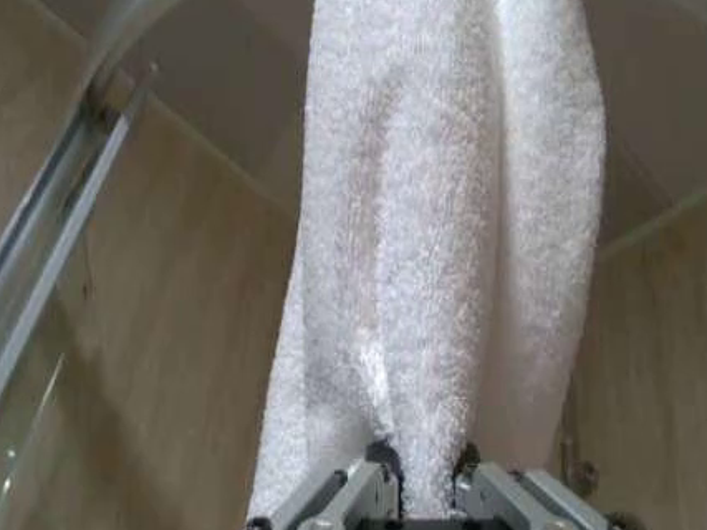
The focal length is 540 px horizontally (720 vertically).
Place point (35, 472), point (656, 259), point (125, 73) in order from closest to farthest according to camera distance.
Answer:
1. point (125, 73)
2. point (35, 472)
3. point (656, 259)

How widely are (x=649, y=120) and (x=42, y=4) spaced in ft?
3.334

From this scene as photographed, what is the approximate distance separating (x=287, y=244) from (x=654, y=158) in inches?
28.11

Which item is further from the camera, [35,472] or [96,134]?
[35,472]

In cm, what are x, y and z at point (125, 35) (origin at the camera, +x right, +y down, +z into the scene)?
(-20.2, -15.3, 49.7)

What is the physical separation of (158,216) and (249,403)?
0.305m

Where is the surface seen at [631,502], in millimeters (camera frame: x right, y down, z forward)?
(453, 290, 836)

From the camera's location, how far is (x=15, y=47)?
928 mm

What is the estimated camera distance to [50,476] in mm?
792

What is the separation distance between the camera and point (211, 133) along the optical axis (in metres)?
1.053

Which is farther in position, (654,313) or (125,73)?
(654,313)

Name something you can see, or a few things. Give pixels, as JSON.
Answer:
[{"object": "white terry-cloth towel", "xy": [437, 192]}]

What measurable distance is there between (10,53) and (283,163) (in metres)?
0.463

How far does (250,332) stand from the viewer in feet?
3.456

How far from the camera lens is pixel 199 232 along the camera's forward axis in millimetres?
1049

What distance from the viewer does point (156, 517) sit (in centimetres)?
85.7

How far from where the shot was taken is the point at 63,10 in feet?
3.093

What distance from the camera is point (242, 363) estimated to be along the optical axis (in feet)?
3.354
